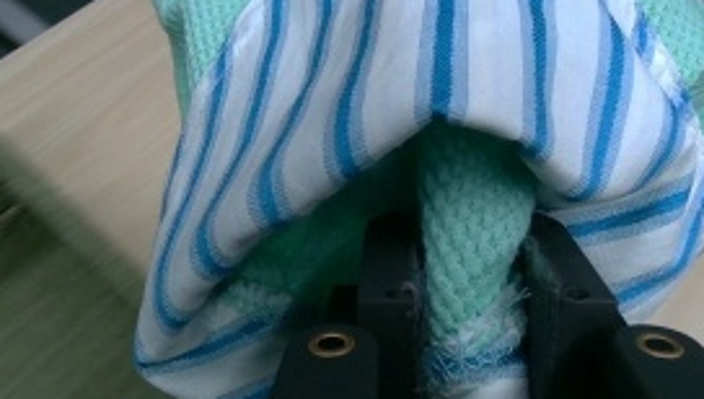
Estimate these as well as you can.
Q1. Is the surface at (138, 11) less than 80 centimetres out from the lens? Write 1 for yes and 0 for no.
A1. 1

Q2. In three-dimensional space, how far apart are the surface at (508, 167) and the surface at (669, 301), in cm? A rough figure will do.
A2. Approximately 27 centimetres.

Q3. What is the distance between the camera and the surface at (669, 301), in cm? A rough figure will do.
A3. Approximately 30 centimetres.

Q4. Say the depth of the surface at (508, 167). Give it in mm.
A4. Approximately 89 millimetres.

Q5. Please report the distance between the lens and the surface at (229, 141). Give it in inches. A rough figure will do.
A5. Approximately 4 inches.

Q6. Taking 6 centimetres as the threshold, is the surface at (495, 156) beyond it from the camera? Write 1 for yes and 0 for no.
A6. 1

